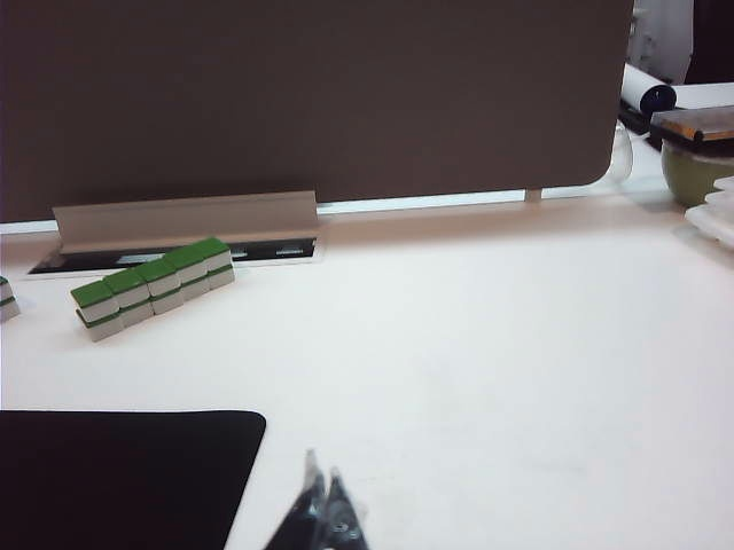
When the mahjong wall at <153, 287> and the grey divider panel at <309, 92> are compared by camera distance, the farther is the grey divider panel.
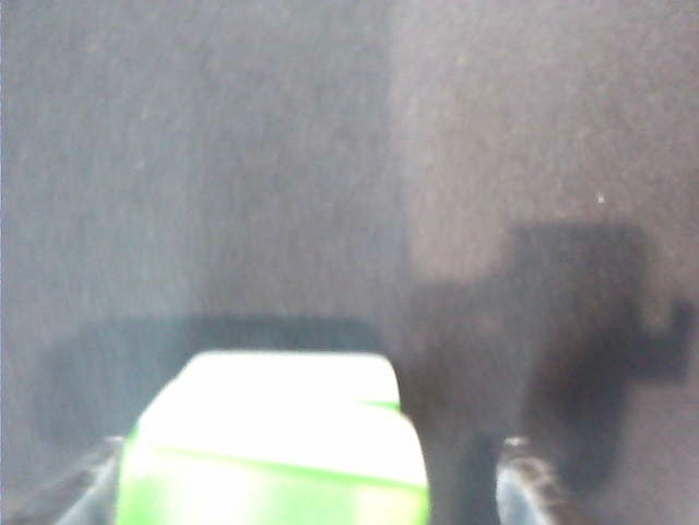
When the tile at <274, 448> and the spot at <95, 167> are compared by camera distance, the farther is the spot at <95, 167>.
